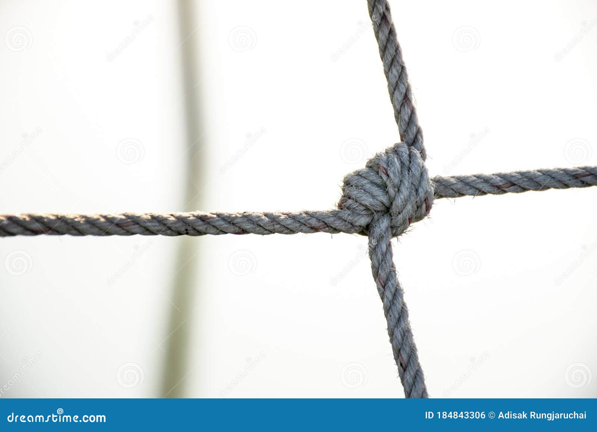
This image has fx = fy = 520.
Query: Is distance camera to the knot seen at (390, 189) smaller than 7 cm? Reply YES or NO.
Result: NO.
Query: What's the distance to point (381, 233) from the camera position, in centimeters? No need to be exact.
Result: 14 cm.
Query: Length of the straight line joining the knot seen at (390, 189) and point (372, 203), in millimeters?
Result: 6 mm.
